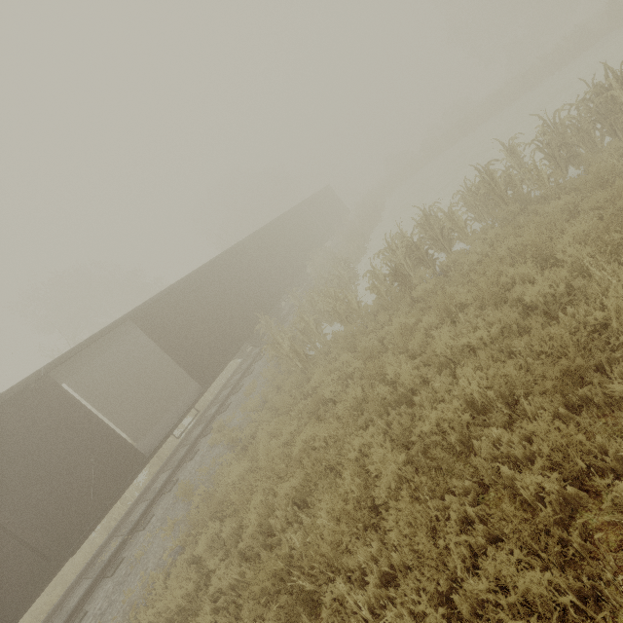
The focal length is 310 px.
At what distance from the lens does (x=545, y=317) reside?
5.21 meters

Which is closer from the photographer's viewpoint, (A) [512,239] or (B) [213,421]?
(A) [512,239]

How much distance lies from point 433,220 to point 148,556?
12.2 meters

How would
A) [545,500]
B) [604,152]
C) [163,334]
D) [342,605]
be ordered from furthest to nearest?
[163,334]
[604,152]
[342,605]
[545,500]

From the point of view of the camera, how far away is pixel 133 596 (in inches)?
253

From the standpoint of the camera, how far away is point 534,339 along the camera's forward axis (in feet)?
13.8

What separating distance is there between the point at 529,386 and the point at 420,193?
25.0 metres

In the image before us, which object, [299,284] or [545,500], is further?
[299,284]

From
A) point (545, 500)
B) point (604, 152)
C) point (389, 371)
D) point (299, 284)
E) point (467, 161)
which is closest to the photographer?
point (545, 500)

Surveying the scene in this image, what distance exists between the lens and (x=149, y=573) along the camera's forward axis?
670 centimetres

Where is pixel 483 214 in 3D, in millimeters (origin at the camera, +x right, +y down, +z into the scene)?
(5636, -3177, 10219)

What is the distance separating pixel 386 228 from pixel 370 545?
22.8 metres

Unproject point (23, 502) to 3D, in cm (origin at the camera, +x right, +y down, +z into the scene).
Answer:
(-613, 408, 664)

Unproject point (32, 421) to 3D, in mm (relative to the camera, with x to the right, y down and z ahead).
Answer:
(-6585, 2609, 7355)

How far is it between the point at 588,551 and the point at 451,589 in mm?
1281

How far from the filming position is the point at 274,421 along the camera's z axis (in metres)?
8.65

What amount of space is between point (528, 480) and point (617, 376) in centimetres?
140

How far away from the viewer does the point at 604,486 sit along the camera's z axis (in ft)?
9.76

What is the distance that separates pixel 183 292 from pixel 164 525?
7730mm

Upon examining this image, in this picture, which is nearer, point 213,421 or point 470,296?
point 470,296

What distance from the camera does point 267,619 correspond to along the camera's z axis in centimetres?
394

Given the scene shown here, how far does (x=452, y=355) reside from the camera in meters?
5.73

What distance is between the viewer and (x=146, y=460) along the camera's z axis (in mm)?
8531
